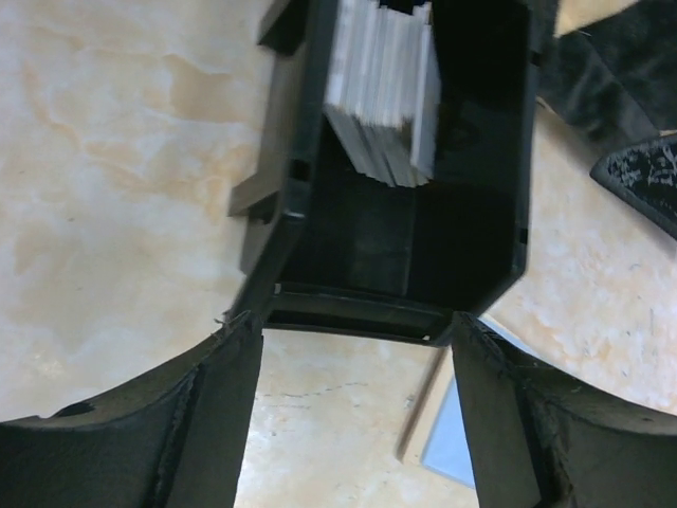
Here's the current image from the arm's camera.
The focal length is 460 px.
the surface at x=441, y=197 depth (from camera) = 25.3cm
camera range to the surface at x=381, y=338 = 22.3cm
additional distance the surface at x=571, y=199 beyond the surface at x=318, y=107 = 19.5cm
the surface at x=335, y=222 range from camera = 24.9cm
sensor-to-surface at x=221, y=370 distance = 9.2cm
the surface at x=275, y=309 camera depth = 19.7cm
